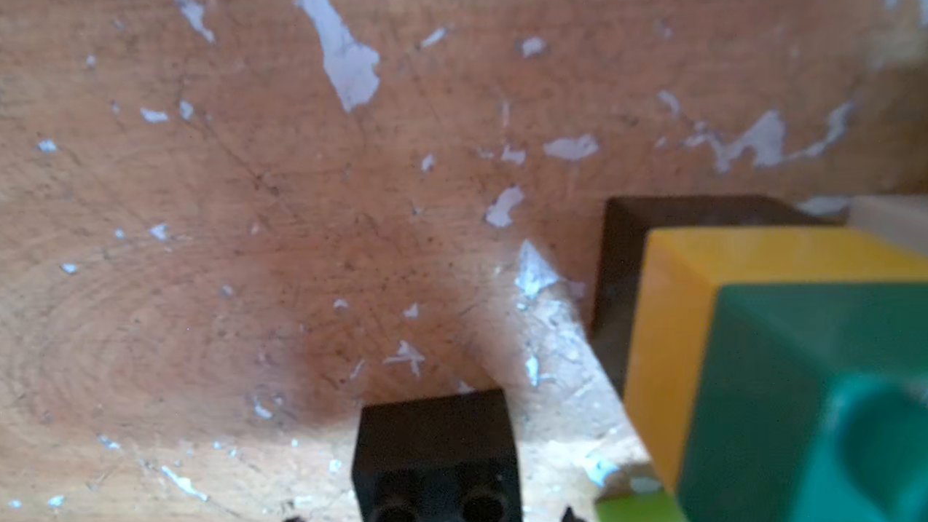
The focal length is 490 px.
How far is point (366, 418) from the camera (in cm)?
10.5
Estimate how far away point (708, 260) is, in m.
0.065
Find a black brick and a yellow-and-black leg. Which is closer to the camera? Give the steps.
Black brick: pixel (440, 491), depth ≈ 9.2 cm
Yellow-and-black leg: pixel (697, 309), depth ≈ 6.3 cm
Depths: 6.3 < 9.2
Answer: yellow-and-black leg
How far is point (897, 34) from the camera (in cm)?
8.5
